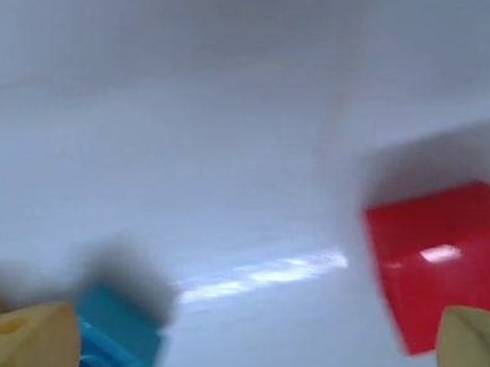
A list of the two items meant to run from right to left was accidentally written left to right. Which item heads that mistaken list, the blue lego @ (120, 338) or the red lego @ (460, 244)?

the blue lego

Would a left-to-right scan of this photo reach the red lego @ (460, 244) before the blue lego @ (120, 338)?

no

